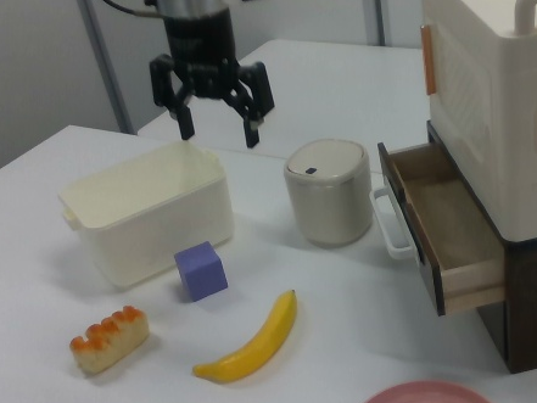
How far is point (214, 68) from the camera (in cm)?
85.5
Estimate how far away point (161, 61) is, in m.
0.886
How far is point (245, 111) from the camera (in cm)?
87.0
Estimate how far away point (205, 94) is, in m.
0.879
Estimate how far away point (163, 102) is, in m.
0.906
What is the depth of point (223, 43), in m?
0.832
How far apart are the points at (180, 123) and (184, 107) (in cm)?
2.0
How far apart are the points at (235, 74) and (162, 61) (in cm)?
10.1
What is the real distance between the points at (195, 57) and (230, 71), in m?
0.044
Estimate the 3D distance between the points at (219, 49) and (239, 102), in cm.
6.8
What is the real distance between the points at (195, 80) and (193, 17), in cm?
8.3
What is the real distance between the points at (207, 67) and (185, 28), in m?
0.060
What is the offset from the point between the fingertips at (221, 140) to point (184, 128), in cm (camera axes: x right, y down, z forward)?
-4.5, -1.5, -0.2
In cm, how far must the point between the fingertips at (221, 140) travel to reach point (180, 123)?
5.3
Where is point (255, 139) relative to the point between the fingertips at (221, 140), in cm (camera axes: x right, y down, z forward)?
4.7, 0.1, -2.9
